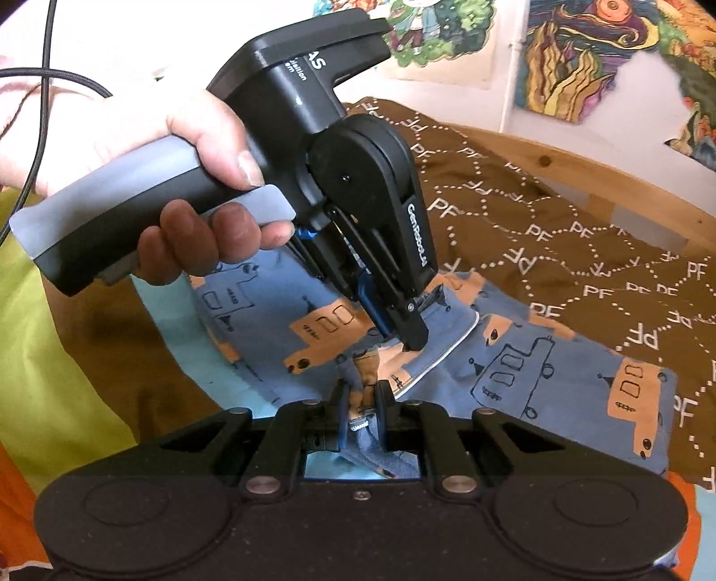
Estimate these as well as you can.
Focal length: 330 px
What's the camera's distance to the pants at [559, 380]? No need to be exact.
188 millimetres

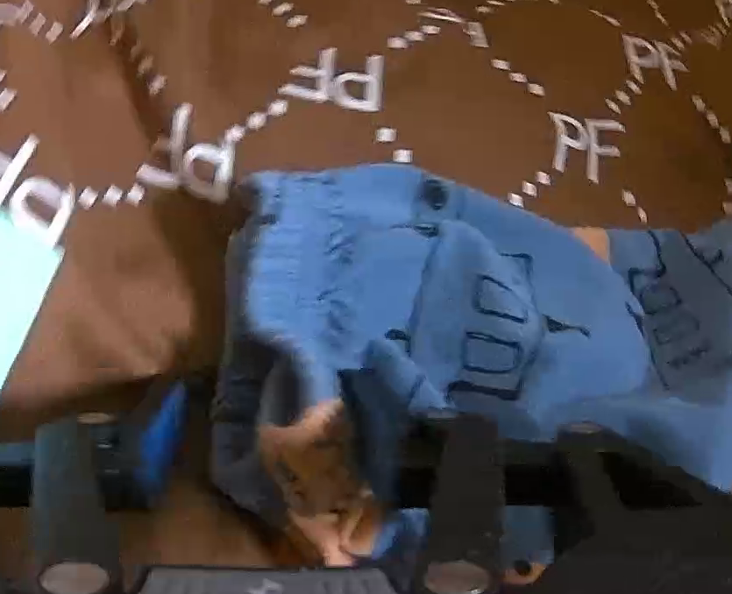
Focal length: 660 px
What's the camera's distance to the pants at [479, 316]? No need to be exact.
169 millimetres

